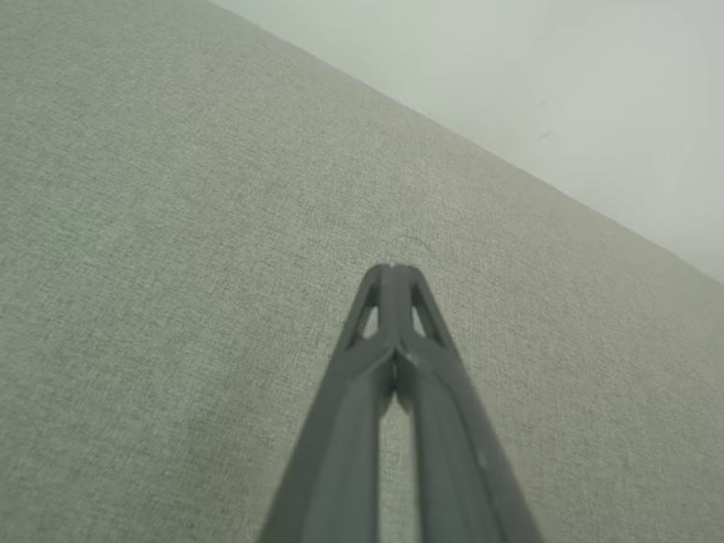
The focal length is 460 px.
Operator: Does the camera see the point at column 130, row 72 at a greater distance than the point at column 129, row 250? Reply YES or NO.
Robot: YES
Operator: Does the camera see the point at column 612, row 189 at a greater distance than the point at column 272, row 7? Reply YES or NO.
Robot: YES
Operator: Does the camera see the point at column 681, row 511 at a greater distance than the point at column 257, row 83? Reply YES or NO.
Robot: NO
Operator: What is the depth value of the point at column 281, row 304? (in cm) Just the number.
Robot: 20
